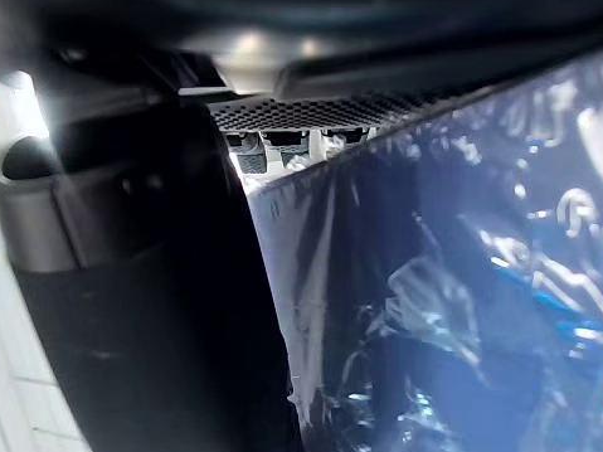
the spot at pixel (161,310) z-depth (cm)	5.3
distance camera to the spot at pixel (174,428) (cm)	5.7
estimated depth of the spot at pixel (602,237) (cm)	4.8
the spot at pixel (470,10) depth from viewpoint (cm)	4.3
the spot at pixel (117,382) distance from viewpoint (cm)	5.5
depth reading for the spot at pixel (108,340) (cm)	5.3
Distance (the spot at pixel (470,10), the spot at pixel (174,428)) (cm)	6.8
